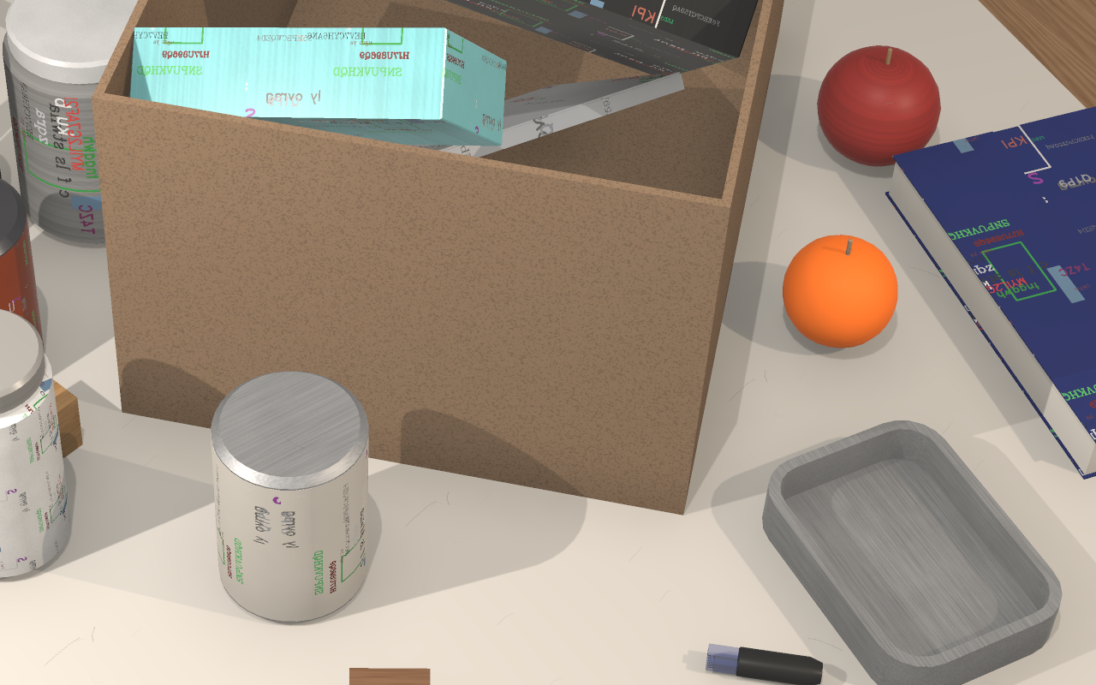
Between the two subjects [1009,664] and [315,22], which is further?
[315,22]

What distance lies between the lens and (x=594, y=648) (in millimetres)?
1249

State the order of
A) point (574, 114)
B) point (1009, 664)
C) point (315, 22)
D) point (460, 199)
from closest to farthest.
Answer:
1. point (460, 199)
2. point (1009, 664)
3. point (574, 114)
4. point (315, 22)

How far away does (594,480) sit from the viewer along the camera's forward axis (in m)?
1.303

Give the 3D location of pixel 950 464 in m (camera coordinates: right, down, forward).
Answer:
(0.208, 0.063, 1.310)

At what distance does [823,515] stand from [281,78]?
36.4cm

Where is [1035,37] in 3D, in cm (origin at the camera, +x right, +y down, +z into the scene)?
(58.4, -36.5, 303.7)

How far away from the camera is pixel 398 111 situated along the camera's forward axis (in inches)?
45.92

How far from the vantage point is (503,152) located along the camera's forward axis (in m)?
1.486

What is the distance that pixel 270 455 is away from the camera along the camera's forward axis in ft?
3.863

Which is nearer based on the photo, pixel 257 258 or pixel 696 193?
pixel 257 258

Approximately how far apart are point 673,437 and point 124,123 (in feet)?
1.023

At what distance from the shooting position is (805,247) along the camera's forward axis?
54.41 inches

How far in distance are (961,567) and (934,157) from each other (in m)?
0.280

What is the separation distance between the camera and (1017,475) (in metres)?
1.342

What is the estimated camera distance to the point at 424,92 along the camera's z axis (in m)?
1.163

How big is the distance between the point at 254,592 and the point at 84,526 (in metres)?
0.109

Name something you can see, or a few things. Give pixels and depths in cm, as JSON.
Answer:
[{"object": "box", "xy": [330, 80], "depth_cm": 117.7}, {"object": "tray", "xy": [910, 556], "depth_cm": 129.6}]
